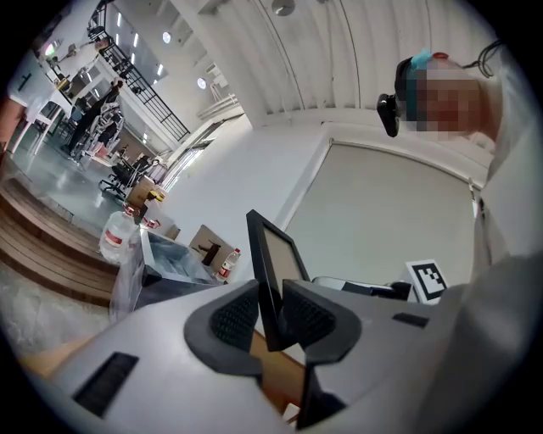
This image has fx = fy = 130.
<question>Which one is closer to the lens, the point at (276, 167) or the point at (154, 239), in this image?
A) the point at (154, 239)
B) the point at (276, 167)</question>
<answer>A</answer>
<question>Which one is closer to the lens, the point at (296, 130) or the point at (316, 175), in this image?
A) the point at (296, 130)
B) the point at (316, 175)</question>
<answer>B</answer>
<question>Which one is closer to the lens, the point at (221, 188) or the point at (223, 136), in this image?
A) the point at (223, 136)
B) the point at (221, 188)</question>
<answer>B</answer>
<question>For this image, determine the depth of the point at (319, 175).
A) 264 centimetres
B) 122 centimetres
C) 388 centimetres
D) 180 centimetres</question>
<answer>B</answer>
